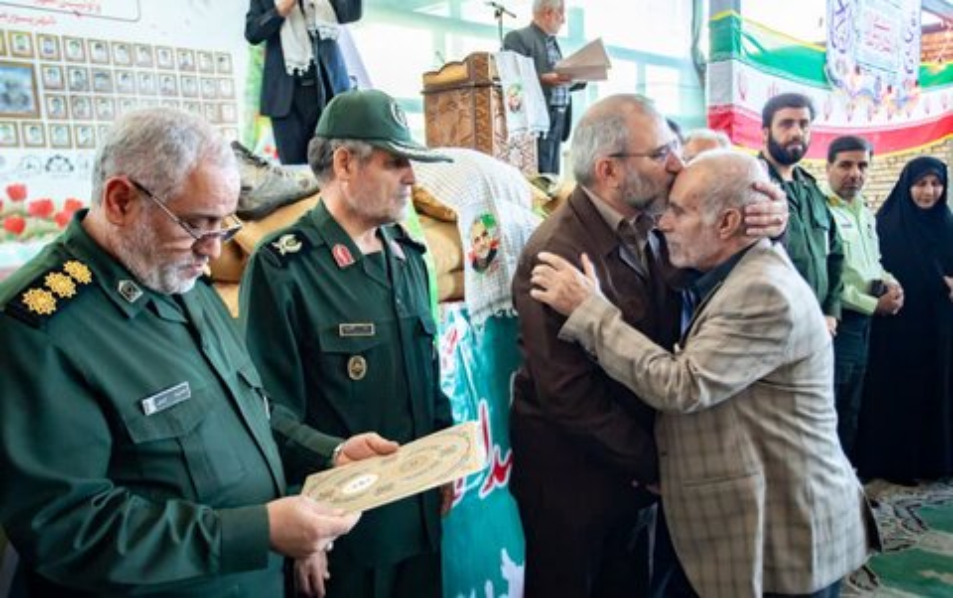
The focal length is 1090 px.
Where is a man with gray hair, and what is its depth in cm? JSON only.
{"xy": [570, 388], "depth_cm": 209.6}
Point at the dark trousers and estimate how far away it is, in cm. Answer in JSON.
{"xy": [850, 374], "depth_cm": 381.8}
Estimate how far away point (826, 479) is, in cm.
202.9
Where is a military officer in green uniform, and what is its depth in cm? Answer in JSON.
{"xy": [803, 201], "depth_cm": 349.3}
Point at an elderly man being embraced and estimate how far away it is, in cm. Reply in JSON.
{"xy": [735, 400], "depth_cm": 201.6}
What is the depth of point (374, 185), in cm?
209.3
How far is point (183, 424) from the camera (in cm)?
157.6
